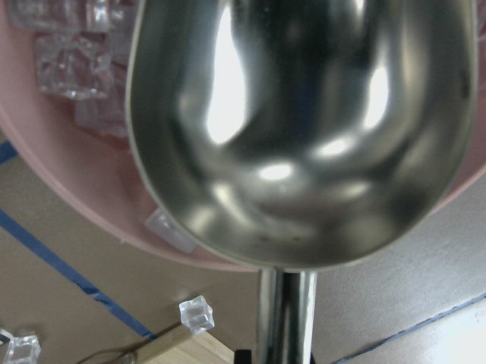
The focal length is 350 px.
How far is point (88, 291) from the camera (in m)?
0.275
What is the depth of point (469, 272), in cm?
37.1
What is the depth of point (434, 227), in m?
0.319
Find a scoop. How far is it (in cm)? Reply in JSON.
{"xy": [299, 128], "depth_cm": 12.6}
